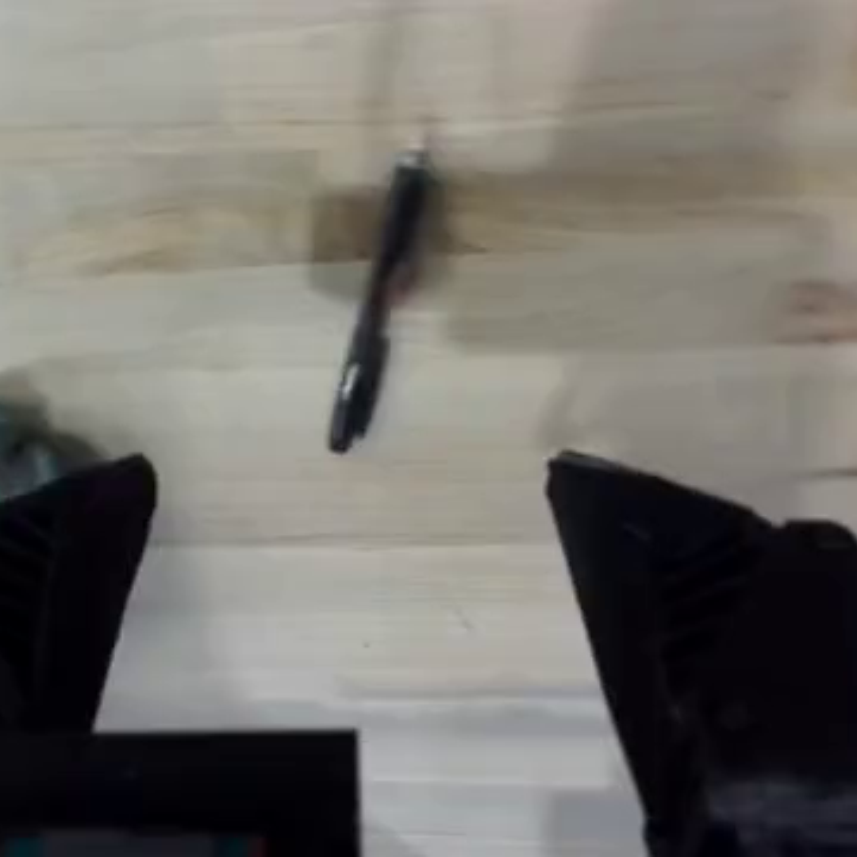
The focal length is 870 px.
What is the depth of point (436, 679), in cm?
43.8
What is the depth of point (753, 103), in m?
0.317
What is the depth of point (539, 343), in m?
0.364
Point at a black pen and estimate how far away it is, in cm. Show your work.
Pixel: (398, 239)
Opposite edges: (343, 451), (423, 150)
Size in pixels = √((423 - 343)² + (451 - 150)²) = 311 px
True size ≈ 13.2 cm
Depth = focal length · true size / size in pixels = 870 · 13.2 / 311 = 36.9 cm
